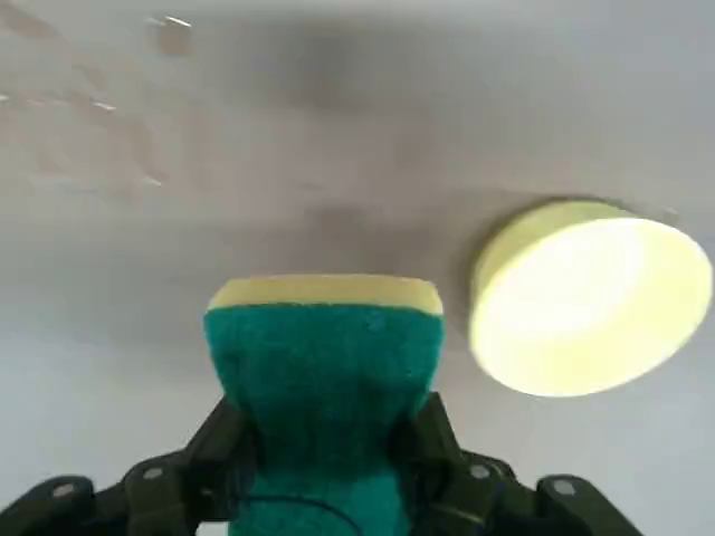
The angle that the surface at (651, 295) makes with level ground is 77 deg.
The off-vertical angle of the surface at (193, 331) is 90 deg.
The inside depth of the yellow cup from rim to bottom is 4.0 centimetres.
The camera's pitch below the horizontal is 56 deg.
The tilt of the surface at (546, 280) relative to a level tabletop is 7 deg.
